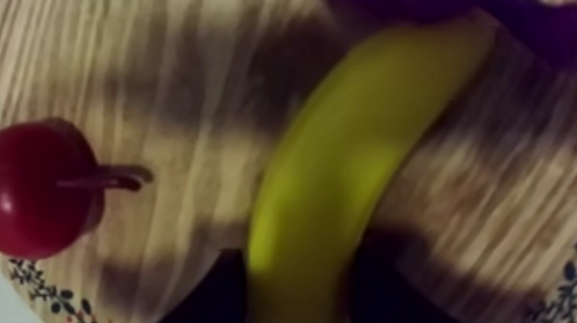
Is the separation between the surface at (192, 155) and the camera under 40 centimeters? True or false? true
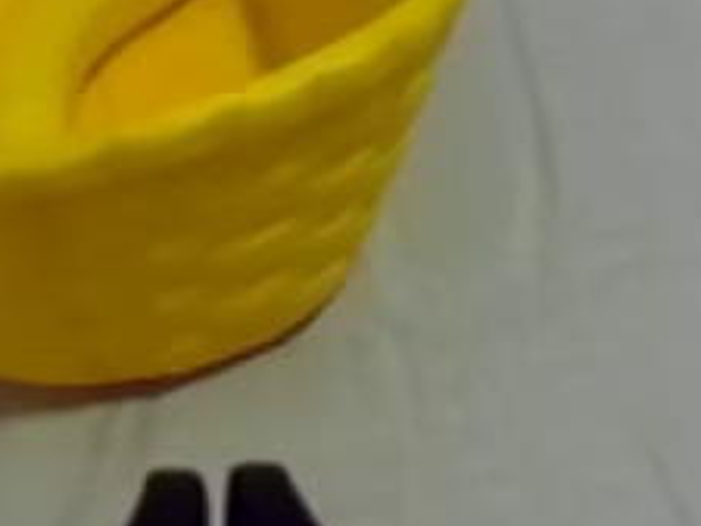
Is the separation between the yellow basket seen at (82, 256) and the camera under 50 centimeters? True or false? true
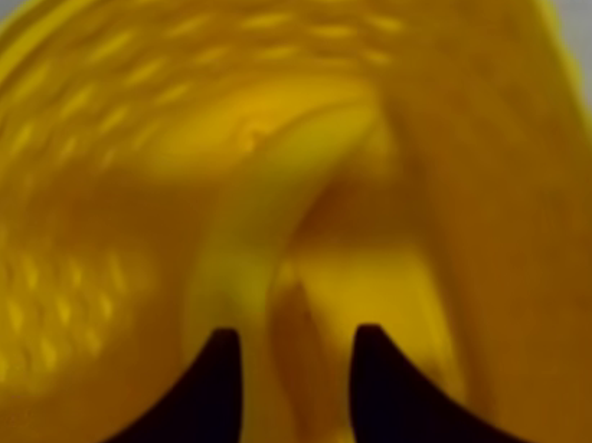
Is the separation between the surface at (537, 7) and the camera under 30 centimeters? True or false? true
